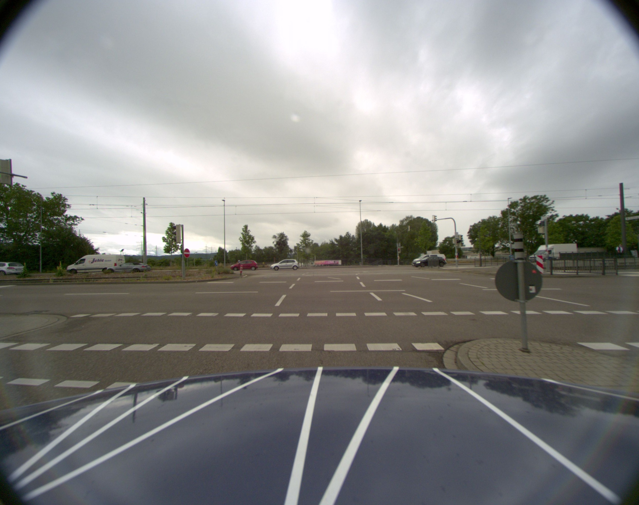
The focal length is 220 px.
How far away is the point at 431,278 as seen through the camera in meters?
14.1

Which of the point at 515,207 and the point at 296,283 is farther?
the point at 515,207

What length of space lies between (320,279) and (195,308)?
353 inches

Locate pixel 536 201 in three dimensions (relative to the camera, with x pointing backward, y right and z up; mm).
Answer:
(-54991, 52768, 13030)

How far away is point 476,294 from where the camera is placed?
8770 millimetres

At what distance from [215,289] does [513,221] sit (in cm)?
7314

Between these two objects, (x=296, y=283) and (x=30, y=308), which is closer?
(x=30, y=308)

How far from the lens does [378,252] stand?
68.8 m

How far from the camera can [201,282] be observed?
13.0 metres

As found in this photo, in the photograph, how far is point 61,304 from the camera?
819cm

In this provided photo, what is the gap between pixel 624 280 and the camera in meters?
11.6

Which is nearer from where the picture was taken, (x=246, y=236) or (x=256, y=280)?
(x=256, y=280)

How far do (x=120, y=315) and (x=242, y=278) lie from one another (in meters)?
10.2

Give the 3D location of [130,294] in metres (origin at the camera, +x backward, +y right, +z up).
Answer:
(-10.16, -8.62, -1.78)

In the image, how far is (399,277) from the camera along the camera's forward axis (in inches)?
598

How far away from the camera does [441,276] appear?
15.2 meters

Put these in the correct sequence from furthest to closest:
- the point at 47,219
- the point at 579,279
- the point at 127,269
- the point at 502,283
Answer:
the point at 47,219, the point at 127,269, the point at 579,279, the point at 502,283

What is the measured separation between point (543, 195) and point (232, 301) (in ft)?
246

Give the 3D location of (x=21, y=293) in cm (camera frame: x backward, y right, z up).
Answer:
(-1104, -1474, -189)

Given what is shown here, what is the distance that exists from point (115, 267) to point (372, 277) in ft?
98.1

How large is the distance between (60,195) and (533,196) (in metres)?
99.1

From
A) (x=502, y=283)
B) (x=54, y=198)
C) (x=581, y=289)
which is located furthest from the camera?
(x=54, y=198)

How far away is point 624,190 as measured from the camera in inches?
974
